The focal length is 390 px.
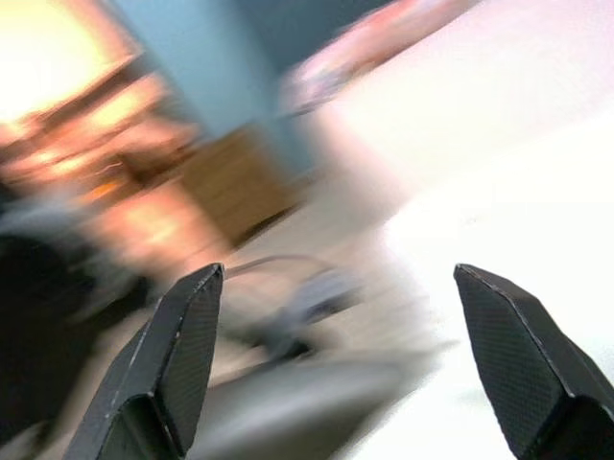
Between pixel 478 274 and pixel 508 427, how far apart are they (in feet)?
0.118

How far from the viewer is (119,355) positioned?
0.074 metres

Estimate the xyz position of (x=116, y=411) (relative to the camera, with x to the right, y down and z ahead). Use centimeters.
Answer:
(-3.1, 3.1, 6.3)

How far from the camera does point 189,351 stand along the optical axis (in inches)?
3.16

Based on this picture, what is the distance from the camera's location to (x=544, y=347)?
2.89 inches

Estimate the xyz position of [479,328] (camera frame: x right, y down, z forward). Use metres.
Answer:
(0.043, 0.027, 0.098)

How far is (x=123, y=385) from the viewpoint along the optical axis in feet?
0.219

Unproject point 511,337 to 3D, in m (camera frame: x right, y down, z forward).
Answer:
(0.043, 0.024, 0.082)

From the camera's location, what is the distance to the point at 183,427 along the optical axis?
0.250 ft

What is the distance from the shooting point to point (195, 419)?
83 millimetres

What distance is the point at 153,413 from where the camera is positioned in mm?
67

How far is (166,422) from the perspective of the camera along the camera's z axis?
0.069 m

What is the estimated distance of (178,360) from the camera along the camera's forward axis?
0.245ft

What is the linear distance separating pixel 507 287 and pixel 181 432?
3.05 inches
